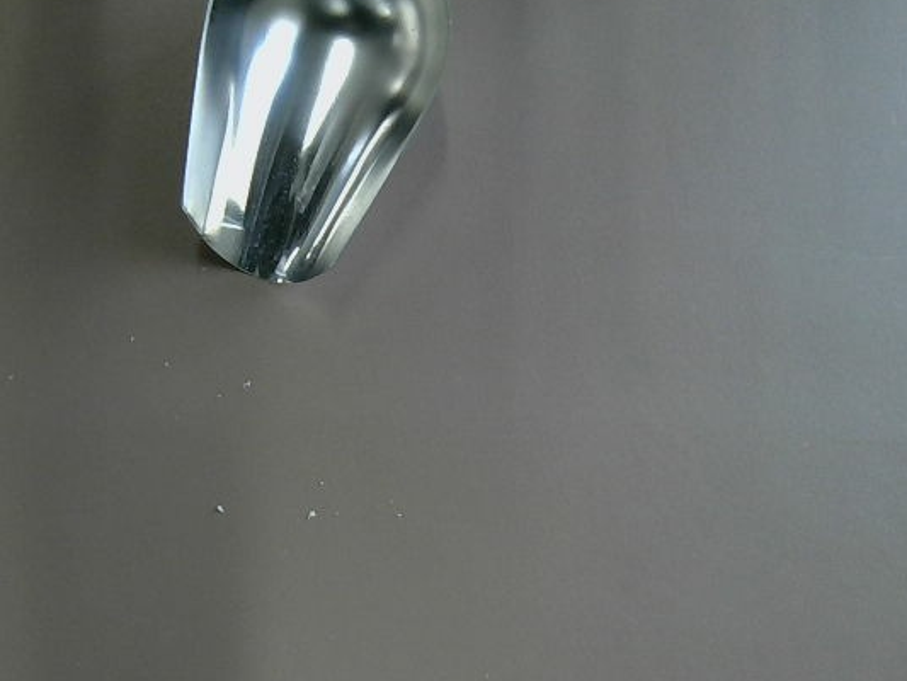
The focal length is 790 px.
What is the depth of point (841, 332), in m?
0.355
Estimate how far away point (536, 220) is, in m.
0.352
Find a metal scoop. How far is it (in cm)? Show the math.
Location: (317, 80)
Opposite edges: (193, 115), (406, 139)
Size in the image = √((406 - 193)² + (139 - 115)²) = 214 px
Actual size ≈ 8.7 cm
Distance = focal length · actual size / size in the image = 790 · 8.7 / 214 = 32.1 cm
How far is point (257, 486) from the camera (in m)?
0.343
